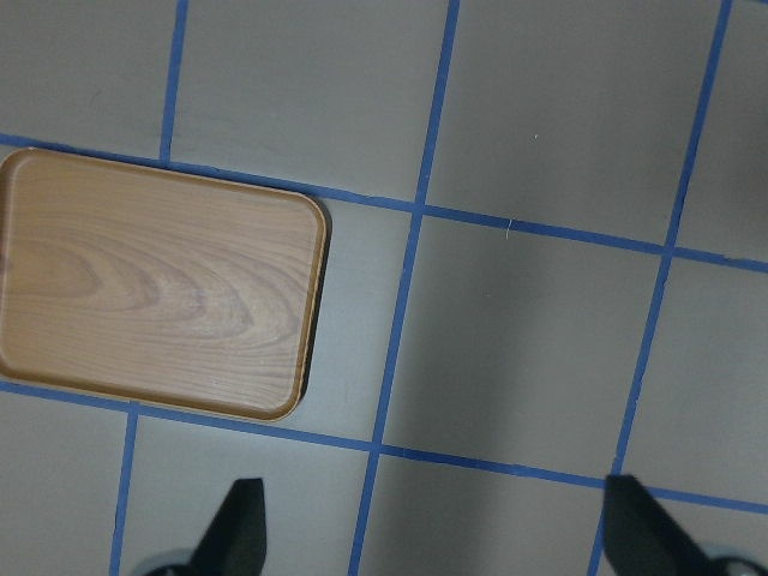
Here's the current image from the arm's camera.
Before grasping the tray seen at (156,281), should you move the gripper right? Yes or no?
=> No
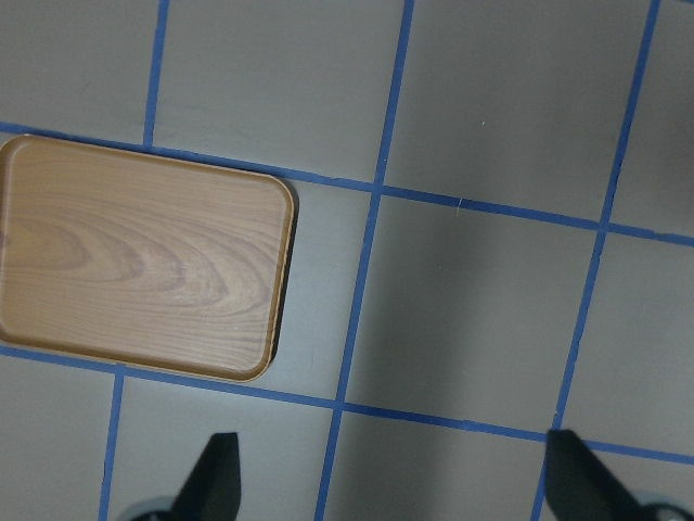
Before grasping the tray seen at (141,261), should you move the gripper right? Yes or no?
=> No
